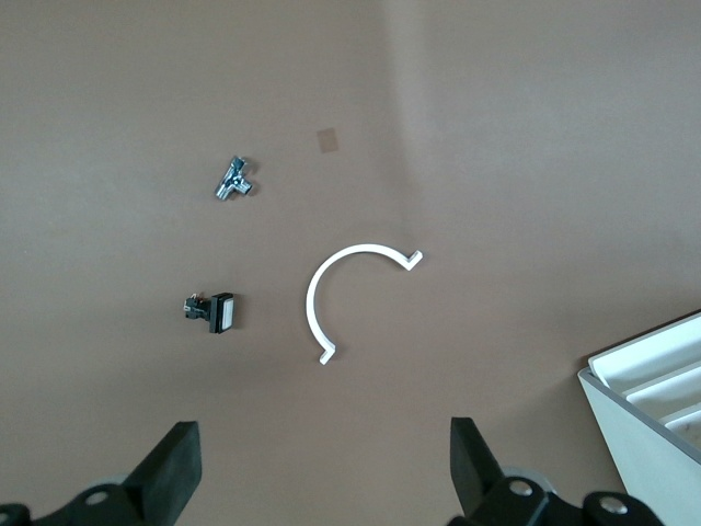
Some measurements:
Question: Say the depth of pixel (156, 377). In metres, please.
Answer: Around 0.600 m

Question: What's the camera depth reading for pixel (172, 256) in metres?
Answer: Around 0.578 m

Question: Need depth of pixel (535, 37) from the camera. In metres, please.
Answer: Around 0.534 m

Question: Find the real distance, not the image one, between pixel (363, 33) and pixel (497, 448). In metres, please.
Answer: Around 0.596 m

